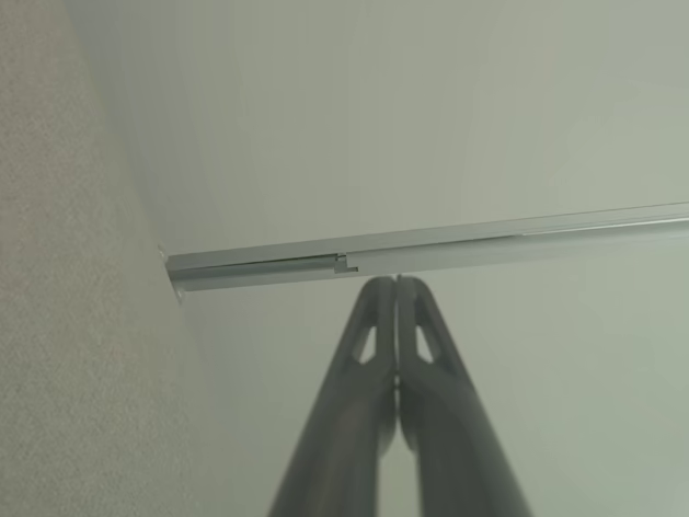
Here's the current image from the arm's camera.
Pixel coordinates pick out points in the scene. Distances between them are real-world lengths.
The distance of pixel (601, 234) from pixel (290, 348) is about 51 centimetres.
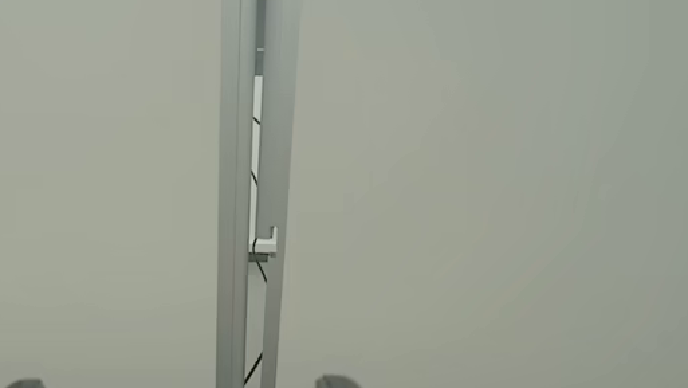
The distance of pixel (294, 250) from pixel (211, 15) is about 25 centimetres.
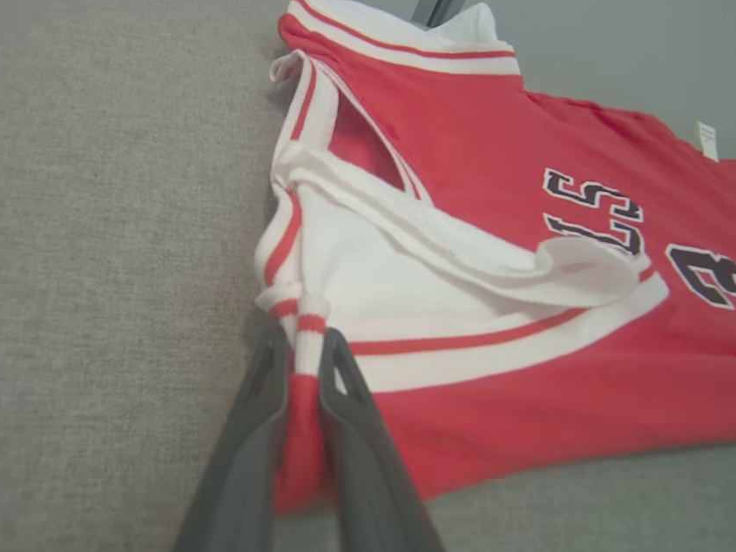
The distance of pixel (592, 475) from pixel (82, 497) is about 16 centimetres.
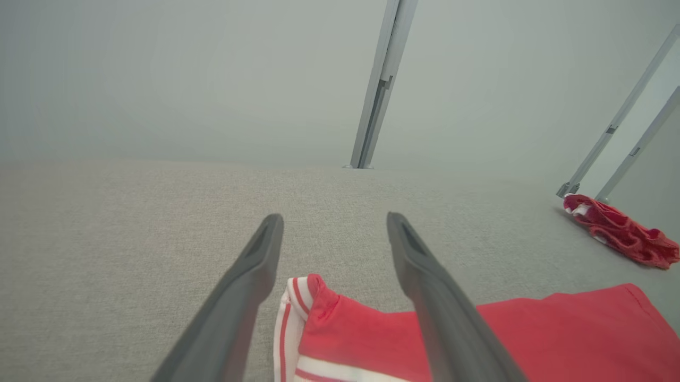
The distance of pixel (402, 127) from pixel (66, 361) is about 78 centimetres.
